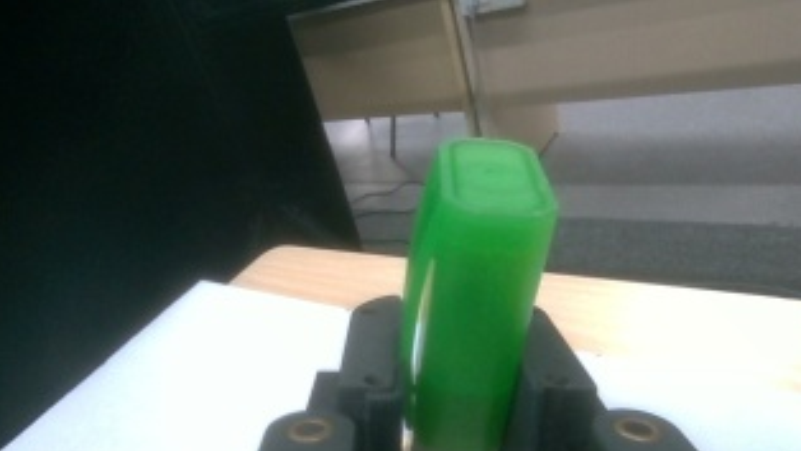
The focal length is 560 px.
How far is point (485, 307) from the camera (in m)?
0.076
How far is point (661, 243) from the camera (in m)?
1.484
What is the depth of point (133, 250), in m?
1.269
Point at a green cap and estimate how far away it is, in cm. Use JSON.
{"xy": [488, 212], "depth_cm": 7.1}
